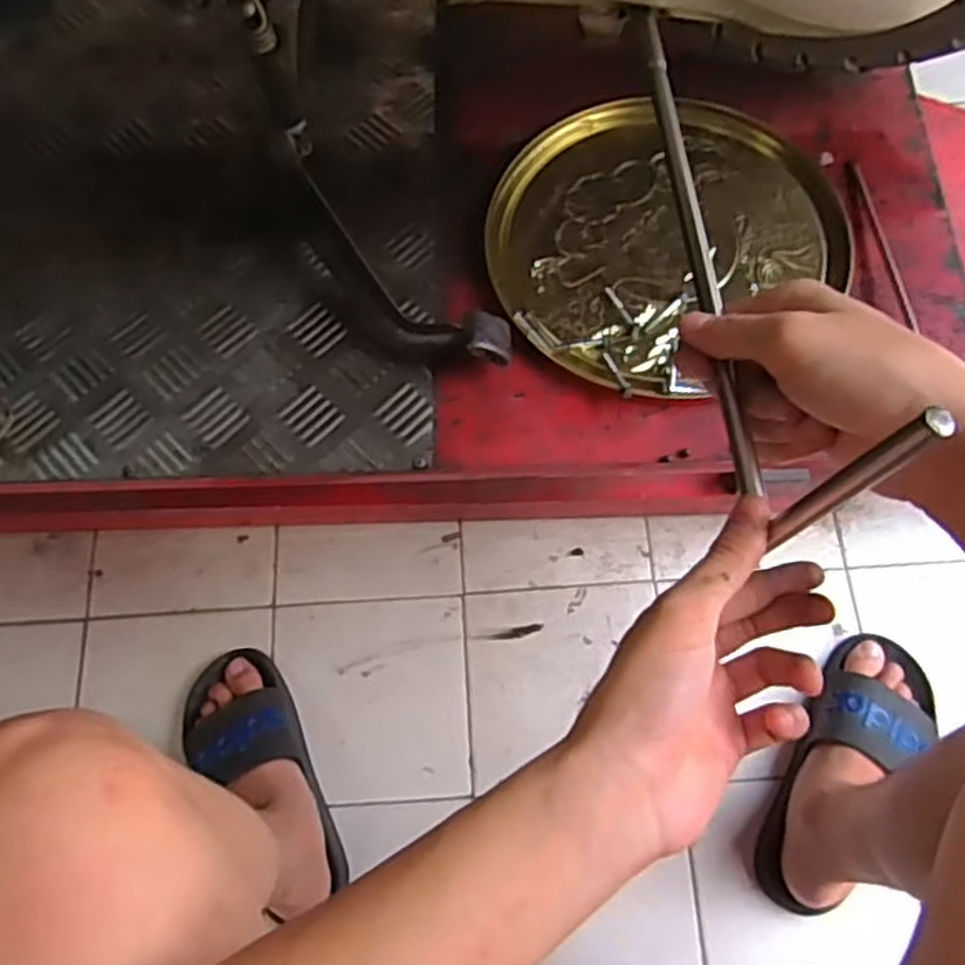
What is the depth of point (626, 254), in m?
0.61
